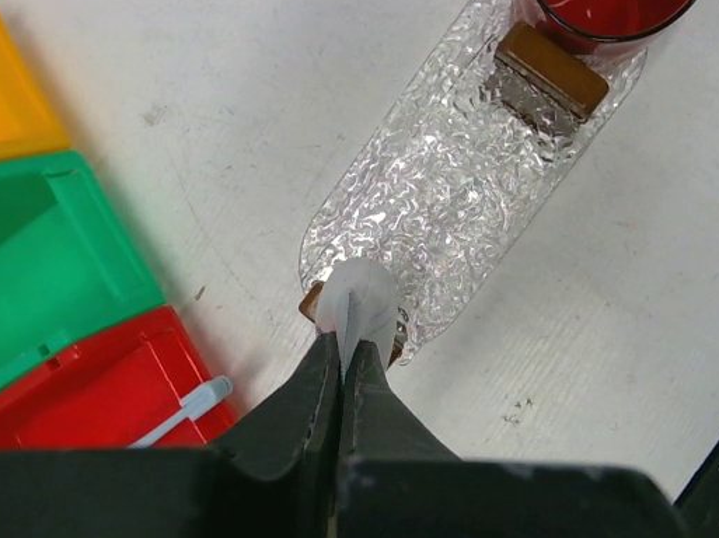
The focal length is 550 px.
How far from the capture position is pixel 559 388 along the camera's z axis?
0.359 meters

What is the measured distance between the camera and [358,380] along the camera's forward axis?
4.25 inches

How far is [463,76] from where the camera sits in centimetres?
36.3

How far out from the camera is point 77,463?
3.3 cm

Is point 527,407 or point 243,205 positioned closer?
point 527,407

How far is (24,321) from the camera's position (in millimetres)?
404

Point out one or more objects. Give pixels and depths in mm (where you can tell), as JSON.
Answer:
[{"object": "slim white handle", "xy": [187, 412], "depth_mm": 335}, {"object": "green bin", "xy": [20, 266], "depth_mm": 404}, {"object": "red bin", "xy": [73, 394]}]

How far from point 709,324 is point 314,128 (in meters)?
0.288

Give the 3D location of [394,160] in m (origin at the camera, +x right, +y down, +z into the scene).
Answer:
(0.023, -0.072, 0.370)

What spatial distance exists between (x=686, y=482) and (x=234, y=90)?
15.75 inches

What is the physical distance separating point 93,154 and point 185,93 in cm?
8.2

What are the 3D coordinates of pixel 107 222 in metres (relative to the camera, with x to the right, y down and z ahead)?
(-0.164, -0.030, 0.360)

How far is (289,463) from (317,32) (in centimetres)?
36.0

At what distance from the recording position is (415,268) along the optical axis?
36.6 centimetres

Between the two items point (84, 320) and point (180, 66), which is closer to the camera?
point (84, 320)

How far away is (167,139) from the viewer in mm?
392

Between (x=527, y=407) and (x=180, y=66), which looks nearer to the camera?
(x=527, y=407)

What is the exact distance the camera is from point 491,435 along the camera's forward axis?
365mm
